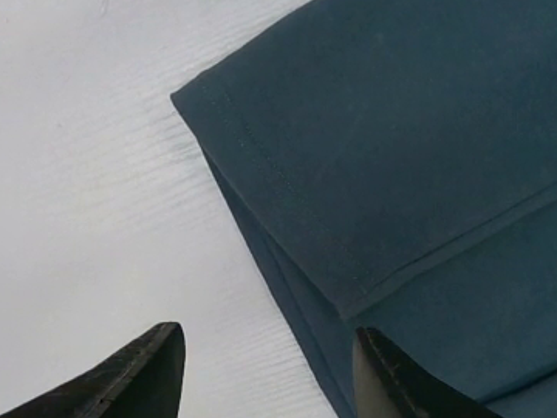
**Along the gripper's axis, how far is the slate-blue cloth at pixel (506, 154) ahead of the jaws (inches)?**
Around 4.7 inches.

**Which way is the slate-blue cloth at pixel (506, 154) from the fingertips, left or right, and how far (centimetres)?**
Right 9.7 centimetres.

